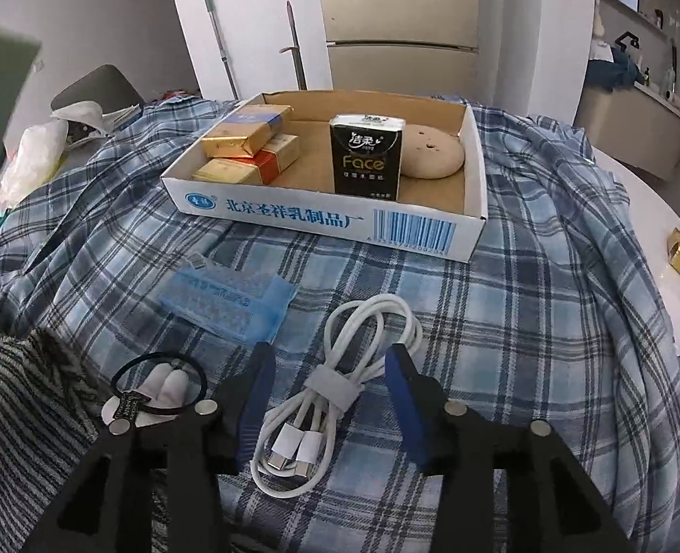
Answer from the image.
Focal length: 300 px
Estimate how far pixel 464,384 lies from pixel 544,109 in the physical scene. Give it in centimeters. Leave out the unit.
128.5
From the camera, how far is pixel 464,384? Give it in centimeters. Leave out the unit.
13.9
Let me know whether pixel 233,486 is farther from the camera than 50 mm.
yes
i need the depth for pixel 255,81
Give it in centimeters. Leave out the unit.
140.1
